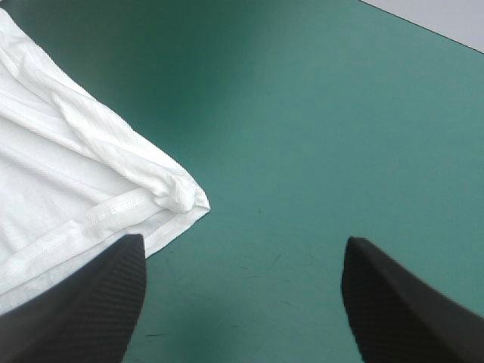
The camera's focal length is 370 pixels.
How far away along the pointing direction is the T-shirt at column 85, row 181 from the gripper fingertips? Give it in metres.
0.273 meters.

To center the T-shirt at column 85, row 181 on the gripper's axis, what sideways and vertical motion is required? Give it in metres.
Left: 0.173 meters; down: 0.090 meters.

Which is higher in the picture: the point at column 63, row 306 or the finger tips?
The finger tips.

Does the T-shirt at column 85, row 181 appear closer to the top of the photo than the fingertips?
Yes.

